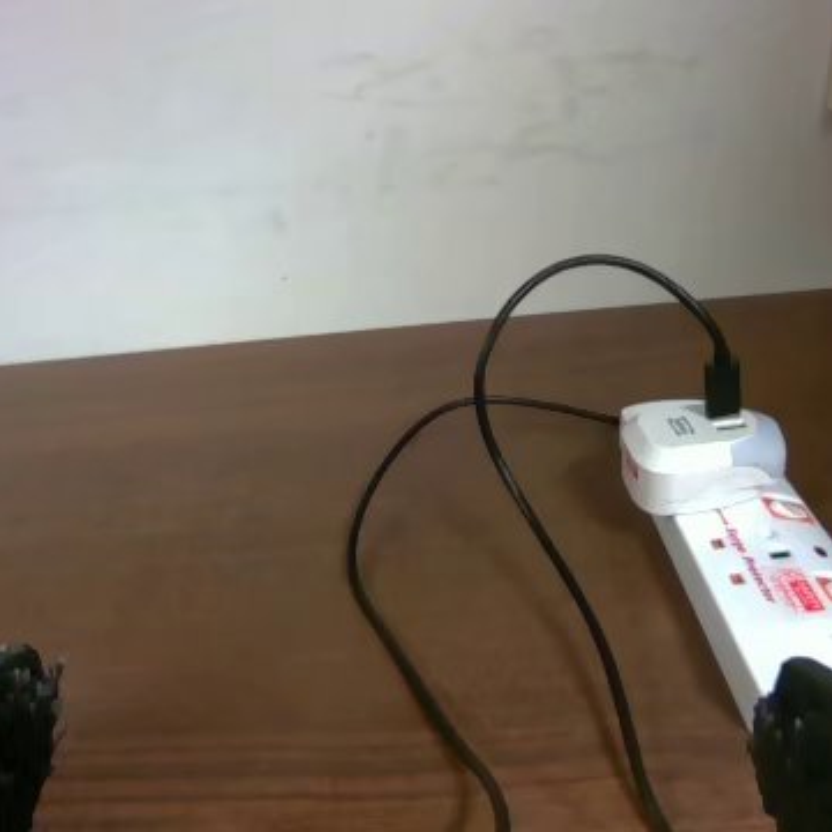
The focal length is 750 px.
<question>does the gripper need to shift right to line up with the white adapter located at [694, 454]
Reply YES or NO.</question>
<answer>YES.</answer>
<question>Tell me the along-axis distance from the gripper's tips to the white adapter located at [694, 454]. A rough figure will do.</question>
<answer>23 cm.</answer>
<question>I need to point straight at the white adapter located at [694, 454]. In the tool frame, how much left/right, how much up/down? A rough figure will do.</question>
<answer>Right by 12 cm, then down by 8 cm.</answer>
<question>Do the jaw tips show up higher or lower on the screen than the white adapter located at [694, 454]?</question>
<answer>Lower.</answer>
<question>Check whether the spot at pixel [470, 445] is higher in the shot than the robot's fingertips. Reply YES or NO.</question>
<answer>YES.</answer>
